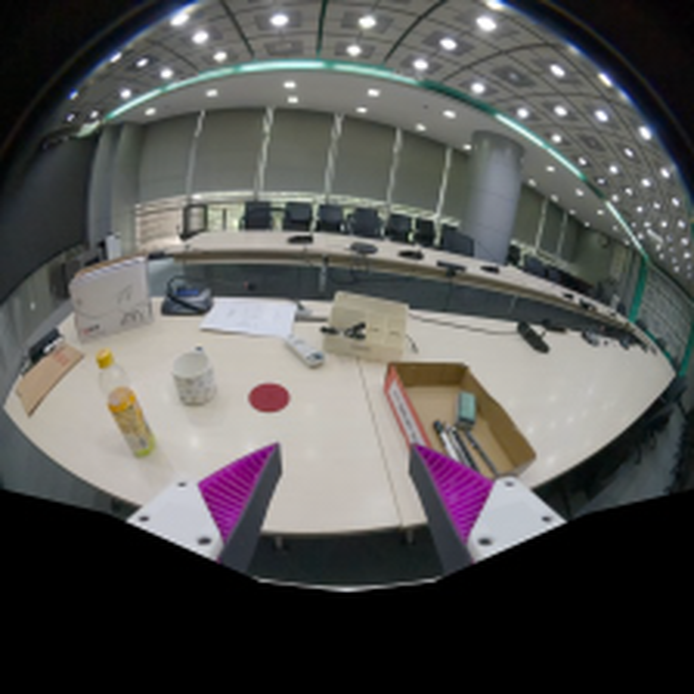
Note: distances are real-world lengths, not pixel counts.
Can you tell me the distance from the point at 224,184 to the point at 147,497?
5.362 metres

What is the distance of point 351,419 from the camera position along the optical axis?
0.544 metres

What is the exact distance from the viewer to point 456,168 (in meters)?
5.060

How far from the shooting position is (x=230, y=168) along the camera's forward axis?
3905mm

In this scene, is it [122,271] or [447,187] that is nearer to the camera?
[122,271]

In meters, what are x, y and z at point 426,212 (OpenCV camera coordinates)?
(1.812, -3.090, 5.531)

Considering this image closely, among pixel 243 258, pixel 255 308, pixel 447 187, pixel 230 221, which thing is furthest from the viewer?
pixel 447 187

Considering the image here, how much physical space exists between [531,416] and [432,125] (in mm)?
5429

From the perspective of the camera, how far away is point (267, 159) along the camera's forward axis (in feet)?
13.313

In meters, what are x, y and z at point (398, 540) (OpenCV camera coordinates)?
(0.222, 0.850, 0.941)

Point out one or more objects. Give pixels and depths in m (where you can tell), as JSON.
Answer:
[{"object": "small red disc", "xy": [271, 398], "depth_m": 0.565}, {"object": "pale cup", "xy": [196, 376], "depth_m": 0.470}, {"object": "pale table", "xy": [326, 419], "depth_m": 0.536}, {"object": "white stand", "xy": [113, 295]}, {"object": "open cardboard box", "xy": [456, 413], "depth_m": 0.571}, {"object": "yellow cap", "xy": [106, 360]}]

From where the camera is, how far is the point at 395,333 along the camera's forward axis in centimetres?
75.0

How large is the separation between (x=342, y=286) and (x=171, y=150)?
467.3cm

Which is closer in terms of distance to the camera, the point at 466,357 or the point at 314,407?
the point at 314,407

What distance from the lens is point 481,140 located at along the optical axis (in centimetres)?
310.2

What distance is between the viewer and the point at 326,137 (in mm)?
4116

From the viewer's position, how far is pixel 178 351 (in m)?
0.649

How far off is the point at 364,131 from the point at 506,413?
5.819 m
